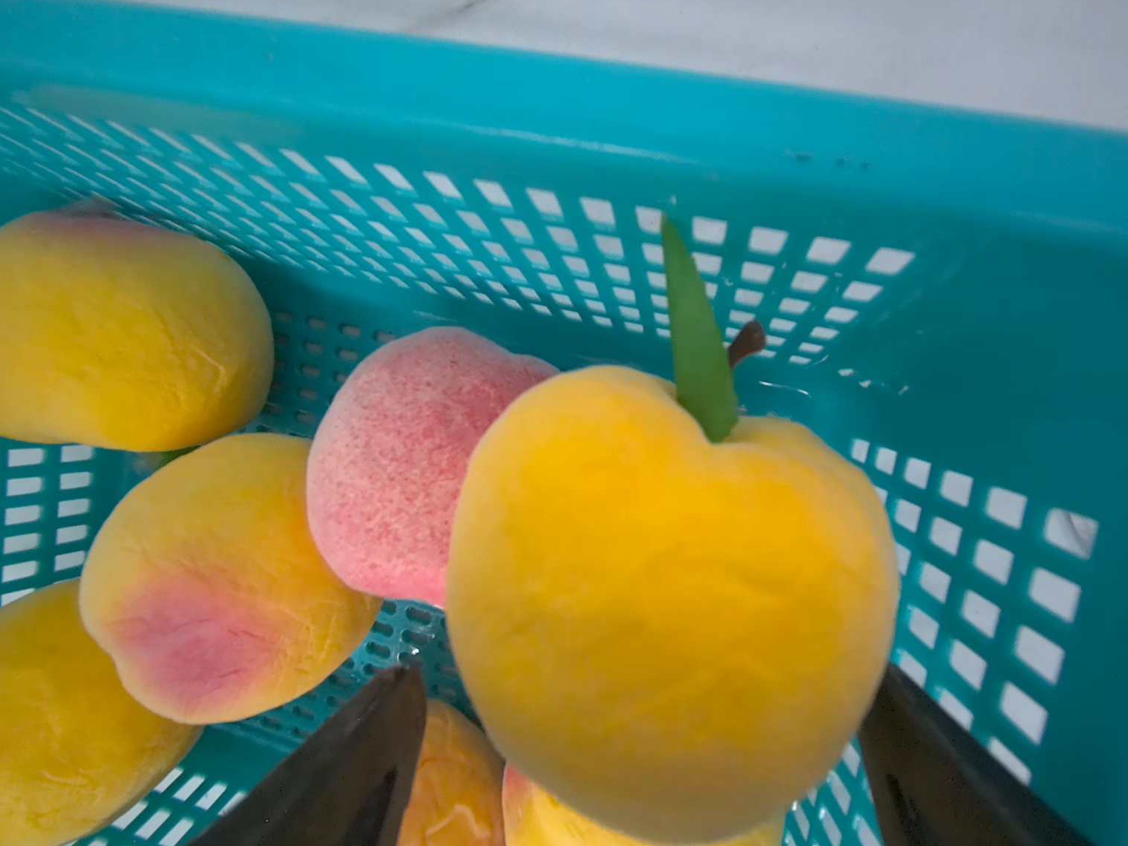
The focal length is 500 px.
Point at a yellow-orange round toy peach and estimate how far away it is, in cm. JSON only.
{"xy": [666, 599], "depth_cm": 6.9}
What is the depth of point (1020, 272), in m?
0.075
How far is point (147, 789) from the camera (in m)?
0.179
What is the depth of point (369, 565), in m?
0.121
